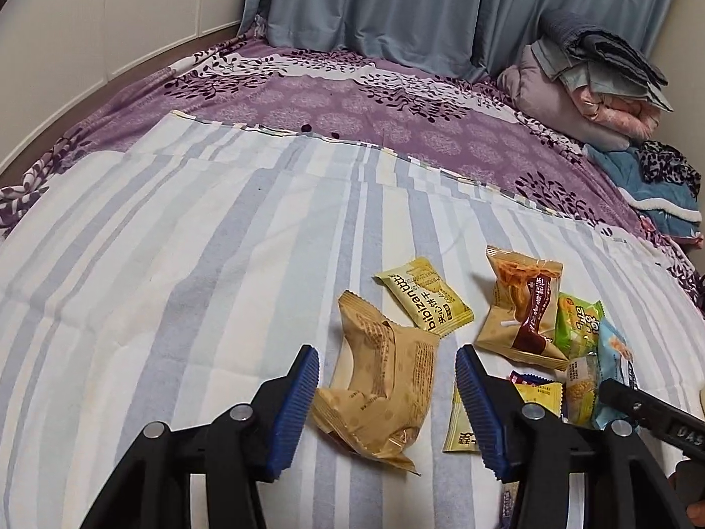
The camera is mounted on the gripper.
Operator: Direction in the image for moving the purple flowered cover at column 338, row 99 to the crumpled tan packet at column 383, row 388? Answer up or down.
Robot: down
Operator: The location of the purple flowered cover at column 338, row 99: how do I move the small yellow packet at column 424, row 297 there, using the camera's left/right, up/down and forward/back? Report lengths in centimeters.
Robot: 14.4 to the left, 44.3 up, 43.3 forward
Operator: To get the crumpled tan packet at column 383, row 388 over to the small yellow packet at column 424, row 297, would it have to move closer to the camera or farther from the camera?
Robot: farther
